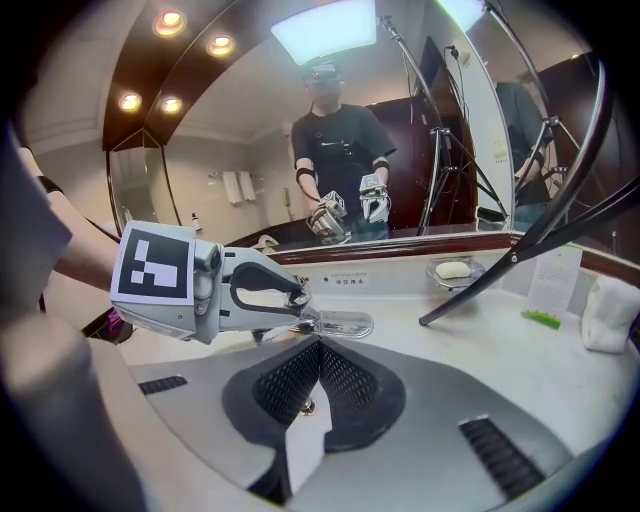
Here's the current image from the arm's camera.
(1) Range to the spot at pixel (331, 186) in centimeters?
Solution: roughly 80.5 cm
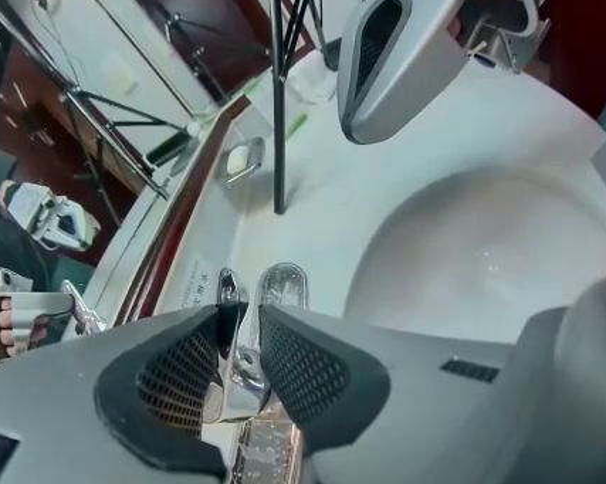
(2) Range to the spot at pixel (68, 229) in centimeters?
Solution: roughly 25.7 cm
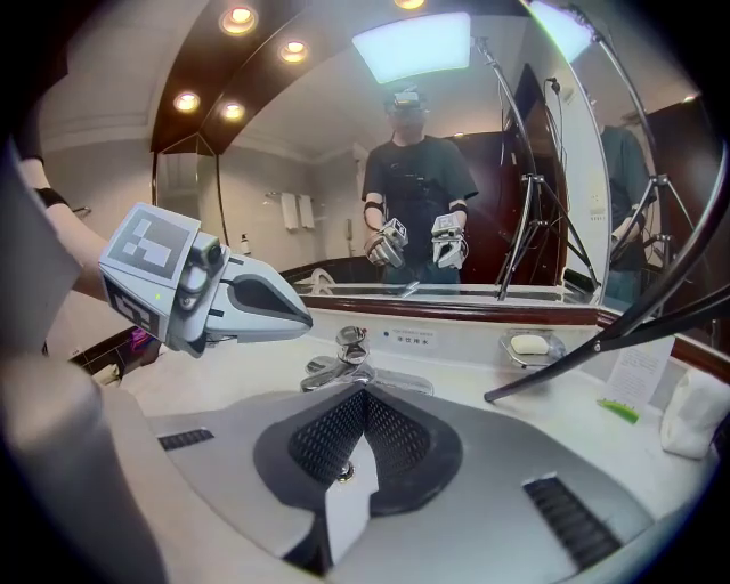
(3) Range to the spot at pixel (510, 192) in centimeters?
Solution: roughly 102.0 cm
